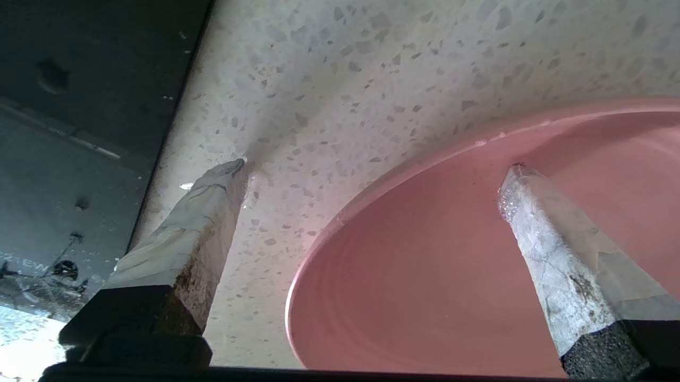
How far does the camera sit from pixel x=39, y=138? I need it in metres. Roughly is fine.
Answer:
0.12 metres
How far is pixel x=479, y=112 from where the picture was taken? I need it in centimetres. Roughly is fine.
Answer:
12 centimetres
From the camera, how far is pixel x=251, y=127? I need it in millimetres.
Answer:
123 millimetres
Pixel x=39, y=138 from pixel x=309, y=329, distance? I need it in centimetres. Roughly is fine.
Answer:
13 centimetres
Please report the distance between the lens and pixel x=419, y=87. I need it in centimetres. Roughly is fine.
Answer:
12 centimetres
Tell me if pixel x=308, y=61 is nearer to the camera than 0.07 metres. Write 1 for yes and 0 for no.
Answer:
0
